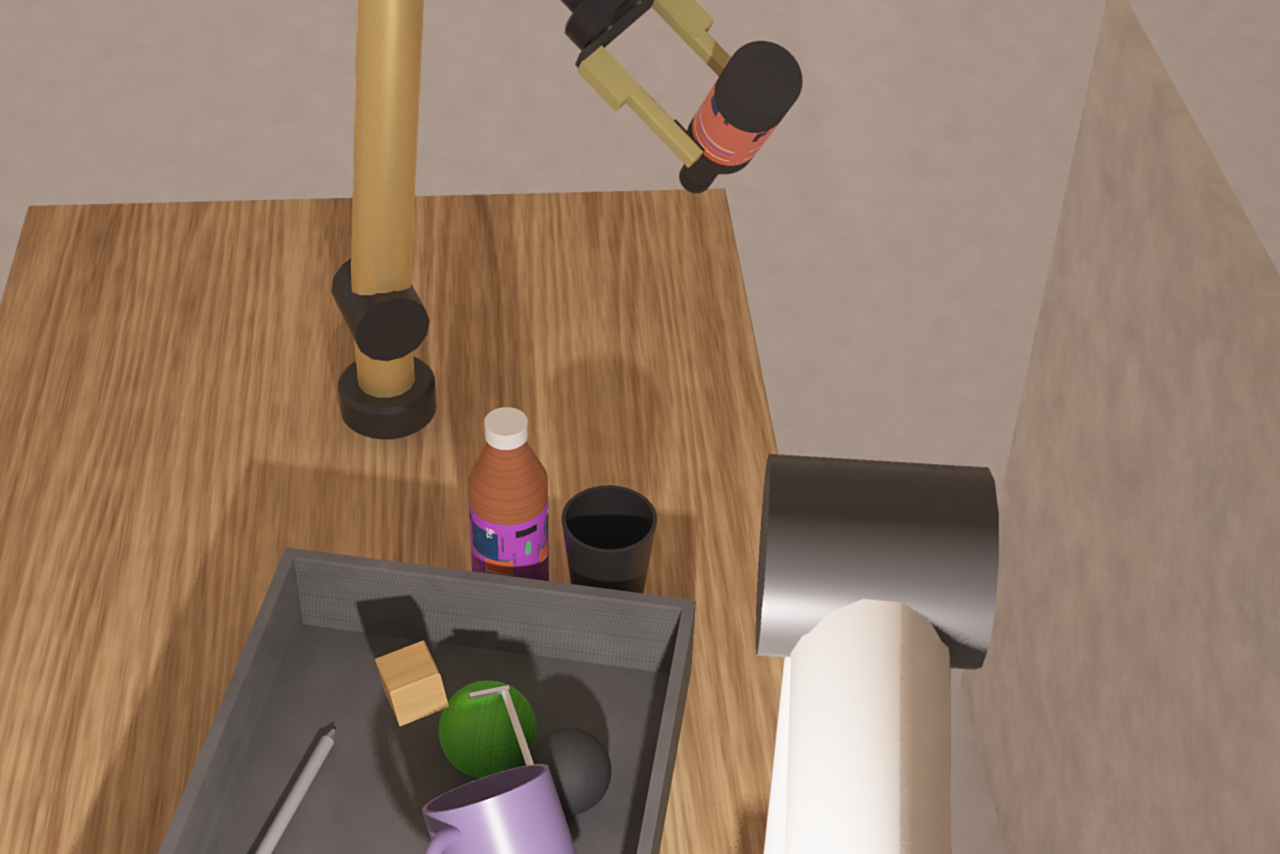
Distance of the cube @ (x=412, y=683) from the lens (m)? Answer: Around 1.24 m
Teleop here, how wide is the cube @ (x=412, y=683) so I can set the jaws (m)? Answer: Around 0.04 m
